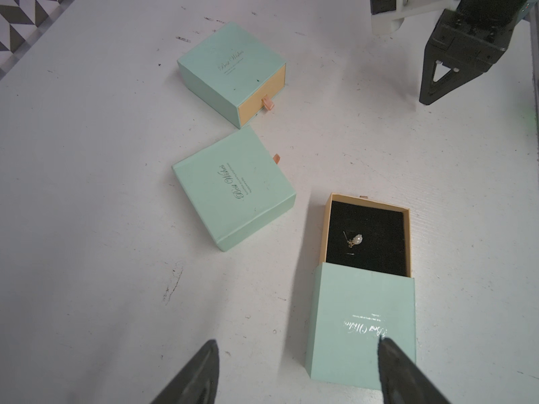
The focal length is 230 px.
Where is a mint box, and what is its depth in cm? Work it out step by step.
Position in the image: (232, 70)
Endpoints: (198, 44), (264, 96)
Size in pixels = √((264 − 198)² + (96 − 44)²) = 84 px
Real size ≈ 9.6 cm
Depth = focal length × real size / size in pixels = 230 × 9.6 / 84 = 26.3 cm
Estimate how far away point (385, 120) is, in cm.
30.5
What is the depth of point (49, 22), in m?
0.302
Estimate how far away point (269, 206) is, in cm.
21.6
